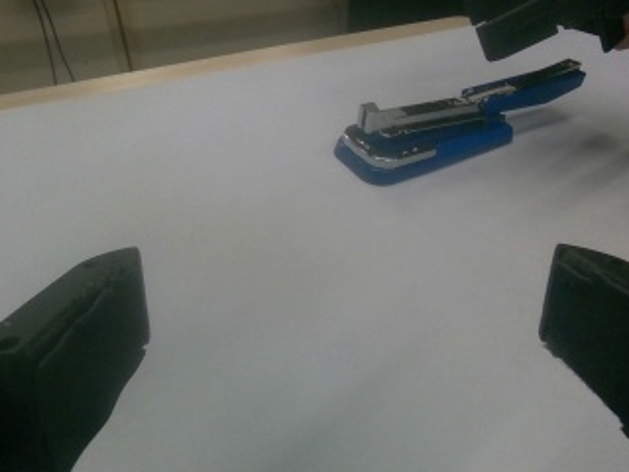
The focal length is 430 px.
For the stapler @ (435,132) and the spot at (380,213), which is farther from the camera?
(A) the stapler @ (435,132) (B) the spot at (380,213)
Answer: A
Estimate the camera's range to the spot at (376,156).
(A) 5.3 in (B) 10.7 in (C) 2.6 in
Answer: B
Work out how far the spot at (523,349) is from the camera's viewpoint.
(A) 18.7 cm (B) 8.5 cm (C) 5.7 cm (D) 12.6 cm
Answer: A
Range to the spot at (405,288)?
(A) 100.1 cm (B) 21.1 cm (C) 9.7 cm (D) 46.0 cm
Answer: B
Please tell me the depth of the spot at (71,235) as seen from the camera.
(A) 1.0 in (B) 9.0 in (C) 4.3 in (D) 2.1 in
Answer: B
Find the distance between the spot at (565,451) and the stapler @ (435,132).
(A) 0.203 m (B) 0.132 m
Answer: A
